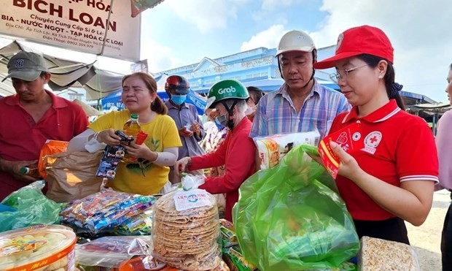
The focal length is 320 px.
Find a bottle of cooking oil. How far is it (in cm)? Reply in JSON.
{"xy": [131, 131], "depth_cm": 174.9}
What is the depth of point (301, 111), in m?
1.672
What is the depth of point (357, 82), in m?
1.084
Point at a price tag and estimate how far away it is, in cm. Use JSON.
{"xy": [191, 199], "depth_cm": 101.0}
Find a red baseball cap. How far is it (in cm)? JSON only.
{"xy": [359, 45], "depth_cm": 106.5}
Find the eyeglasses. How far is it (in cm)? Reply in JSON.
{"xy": [340, 76], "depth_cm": 112.0}
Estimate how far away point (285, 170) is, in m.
1.085
